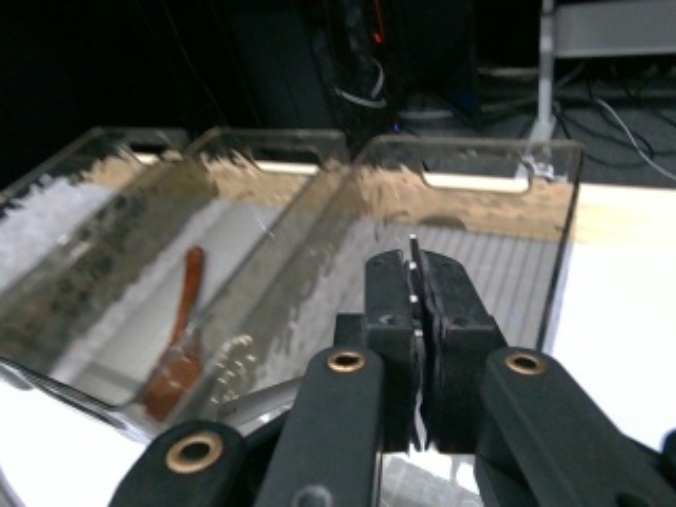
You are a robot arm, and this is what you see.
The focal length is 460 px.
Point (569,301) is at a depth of 12 inches.
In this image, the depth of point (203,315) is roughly 11 inches.
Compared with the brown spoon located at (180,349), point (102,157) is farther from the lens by 12 inches.
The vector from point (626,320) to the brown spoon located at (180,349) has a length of 11 inches.
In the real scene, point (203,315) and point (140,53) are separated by 53 inches, point to point.
